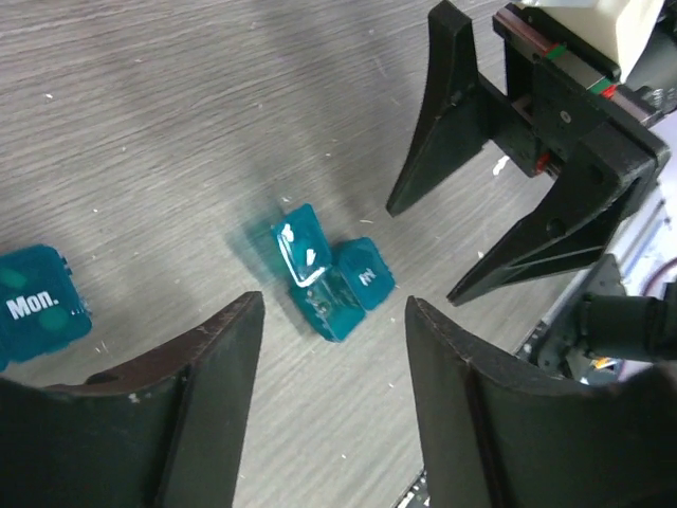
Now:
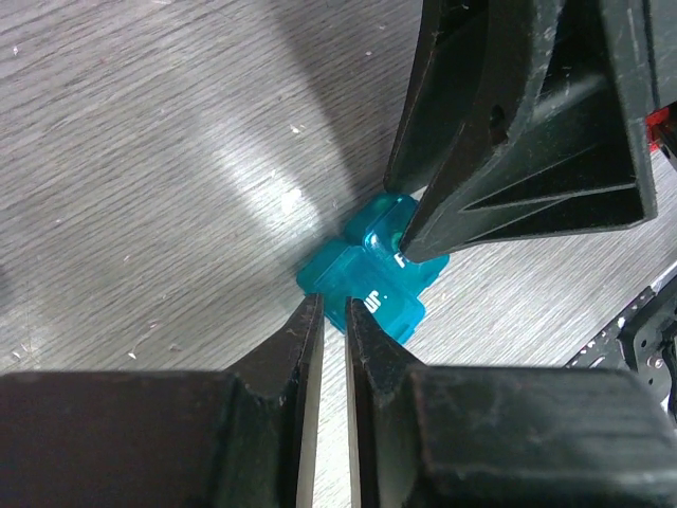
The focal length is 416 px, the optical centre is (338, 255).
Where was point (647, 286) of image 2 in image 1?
[540, 320]
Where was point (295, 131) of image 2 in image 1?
[285, 201]
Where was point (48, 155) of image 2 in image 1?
[134, 210]
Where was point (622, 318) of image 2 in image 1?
[528, 344]
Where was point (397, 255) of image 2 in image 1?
[359, 277]
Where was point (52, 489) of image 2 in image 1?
on the gripper
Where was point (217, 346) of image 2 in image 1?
hidden
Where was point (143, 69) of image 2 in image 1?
[195, 160]
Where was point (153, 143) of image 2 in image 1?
[198, 205]
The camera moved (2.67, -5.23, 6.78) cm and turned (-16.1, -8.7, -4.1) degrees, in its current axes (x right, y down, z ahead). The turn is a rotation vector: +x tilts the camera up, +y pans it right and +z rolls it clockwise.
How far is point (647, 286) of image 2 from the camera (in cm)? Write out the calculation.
Same point in image 1: (540, 320)
Lens distortion: small
Corrected for the turn = (540, 320) rotated by (16.1, 8.7, 4.1) degrees = (621, 221)
Shift in y = 221 - 286 = -65 px
Pixels from centre = 221 - 255 = -34 px
Depth = (focal length · move down - pixels from centre · move ahead) / shift = (416 · (-5.23) - (-34) · 6.78) / (-65) = (-2175.68 - (-230.52)) / (-65) = -1945.16 / (-65) = 29.9 cm
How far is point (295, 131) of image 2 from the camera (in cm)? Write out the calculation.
Same point in image 1: (285, 201)
Lens distortion: small
Corrected for the turn = (285, 201) rotated by (16.1, 8.7, 4.1) degrees = (356, 73)
Shift in x = 356 - 295 = 61 px
Pixels from centre = 356 - 338 = 18 px
Depth = (focal length · move right - pixels from centre · move ahead) / shift = (416 · 2.67 - 18 · 6.78) / 61 = (1110.72 - 122.04) / 61 = 988.68 / 61 = 16.2 cm
